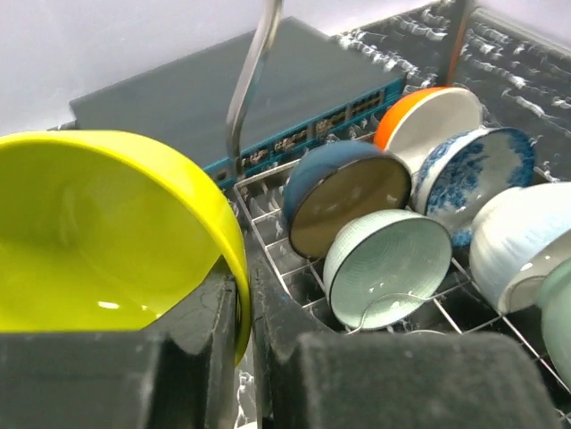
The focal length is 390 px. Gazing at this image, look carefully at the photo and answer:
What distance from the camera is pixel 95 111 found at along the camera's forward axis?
22.36 inches

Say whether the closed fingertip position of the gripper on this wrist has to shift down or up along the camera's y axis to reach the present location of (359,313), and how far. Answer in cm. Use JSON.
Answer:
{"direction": "down", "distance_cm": 6.7}

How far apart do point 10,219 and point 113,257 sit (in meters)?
0.046

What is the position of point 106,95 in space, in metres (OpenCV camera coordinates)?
(-0.287, -0.191, 0.594)

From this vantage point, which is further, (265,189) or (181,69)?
(181,69)

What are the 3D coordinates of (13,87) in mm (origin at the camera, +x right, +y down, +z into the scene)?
(-444, -209, 589)

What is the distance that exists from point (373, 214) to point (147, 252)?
0.647 feet

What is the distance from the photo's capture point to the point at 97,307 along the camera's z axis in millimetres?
166

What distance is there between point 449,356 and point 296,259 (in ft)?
1.323

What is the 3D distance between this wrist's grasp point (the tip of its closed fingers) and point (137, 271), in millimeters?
59

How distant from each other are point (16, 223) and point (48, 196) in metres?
0.016

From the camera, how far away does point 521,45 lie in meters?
0.707

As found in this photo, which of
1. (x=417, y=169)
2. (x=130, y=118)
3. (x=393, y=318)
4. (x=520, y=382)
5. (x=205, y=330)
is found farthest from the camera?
(x=130, y=118)

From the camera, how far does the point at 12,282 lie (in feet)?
0.472

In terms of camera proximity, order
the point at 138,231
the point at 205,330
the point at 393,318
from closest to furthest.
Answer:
the point at 205,330
the point at 138,231
the point at 393,318

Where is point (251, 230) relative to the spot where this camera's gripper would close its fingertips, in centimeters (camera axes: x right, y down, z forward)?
(-2.6, 0.0, 31.4)

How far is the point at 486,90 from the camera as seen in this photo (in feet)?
2.054

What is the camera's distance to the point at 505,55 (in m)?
0.687

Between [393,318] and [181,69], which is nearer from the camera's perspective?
[393,318]

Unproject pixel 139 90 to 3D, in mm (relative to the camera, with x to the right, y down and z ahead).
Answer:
(-233, -198, 597)

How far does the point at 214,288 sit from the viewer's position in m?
0.105

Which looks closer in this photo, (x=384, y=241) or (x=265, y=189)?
(x=384, y=241)

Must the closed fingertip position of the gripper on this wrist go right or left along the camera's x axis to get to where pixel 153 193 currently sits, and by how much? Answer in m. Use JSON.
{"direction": "left", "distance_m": 0.039}

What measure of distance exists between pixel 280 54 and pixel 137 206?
55.4 centimetres

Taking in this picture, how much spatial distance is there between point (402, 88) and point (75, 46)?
0.527 meters

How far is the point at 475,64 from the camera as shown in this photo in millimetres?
676

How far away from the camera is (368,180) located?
33.5 centimetres
